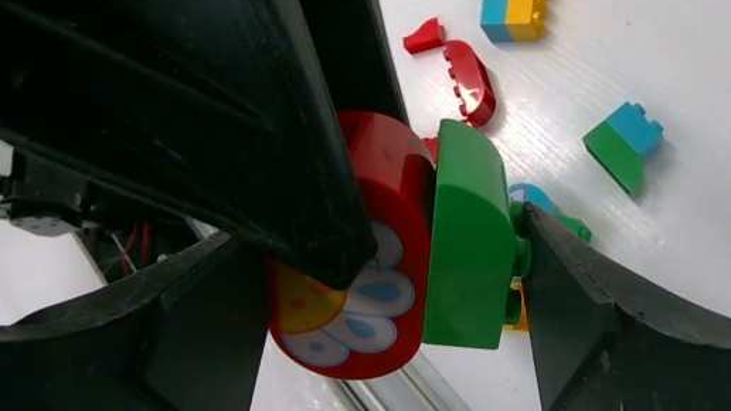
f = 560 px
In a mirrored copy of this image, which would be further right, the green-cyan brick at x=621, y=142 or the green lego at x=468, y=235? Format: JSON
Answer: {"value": "the green lego"}
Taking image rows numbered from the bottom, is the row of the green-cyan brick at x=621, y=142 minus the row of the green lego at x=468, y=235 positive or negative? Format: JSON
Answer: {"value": "positive"}
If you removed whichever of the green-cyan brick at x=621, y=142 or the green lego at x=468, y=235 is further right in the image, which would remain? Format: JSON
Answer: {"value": "the green lego"}
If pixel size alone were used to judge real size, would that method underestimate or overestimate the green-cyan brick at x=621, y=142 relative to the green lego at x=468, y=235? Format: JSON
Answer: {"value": "underestimate"}
